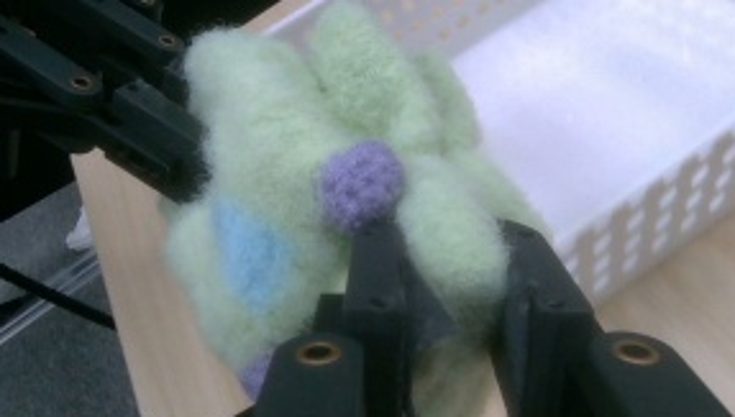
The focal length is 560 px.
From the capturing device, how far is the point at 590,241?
18.3 cm

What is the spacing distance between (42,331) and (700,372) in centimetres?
134.0

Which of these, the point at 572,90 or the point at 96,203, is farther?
the point at 96,203

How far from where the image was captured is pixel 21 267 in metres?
1.390

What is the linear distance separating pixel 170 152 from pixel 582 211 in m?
0.199

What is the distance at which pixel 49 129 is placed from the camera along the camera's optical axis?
0.451ft

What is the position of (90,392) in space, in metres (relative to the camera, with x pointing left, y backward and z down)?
(0.534, -1.085, 0.358)

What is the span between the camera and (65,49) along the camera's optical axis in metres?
0.182

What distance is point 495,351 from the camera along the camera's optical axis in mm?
84

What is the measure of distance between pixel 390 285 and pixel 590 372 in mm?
27

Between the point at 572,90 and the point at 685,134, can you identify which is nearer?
the point at 685,134

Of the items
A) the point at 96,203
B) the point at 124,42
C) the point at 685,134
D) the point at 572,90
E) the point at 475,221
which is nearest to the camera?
the point at 475,221

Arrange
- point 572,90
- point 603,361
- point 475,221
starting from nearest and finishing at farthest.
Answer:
1. point 603,361
2. point 475,221
3. point 572,90

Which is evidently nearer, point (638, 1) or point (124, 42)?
point (124, 42)

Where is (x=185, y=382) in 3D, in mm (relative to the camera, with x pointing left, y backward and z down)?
(94, -288, 90)

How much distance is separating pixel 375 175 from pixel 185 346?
0.247 m

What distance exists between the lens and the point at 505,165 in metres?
0.301

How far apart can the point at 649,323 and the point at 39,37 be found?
24.7 centimetres

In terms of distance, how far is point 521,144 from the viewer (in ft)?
1.005

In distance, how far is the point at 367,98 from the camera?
0.110m

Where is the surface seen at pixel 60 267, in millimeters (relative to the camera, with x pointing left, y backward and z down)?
(727, -1342, 141)

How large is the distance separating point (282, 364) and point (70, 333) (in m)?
1.315

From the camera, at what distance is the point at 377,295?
71mm
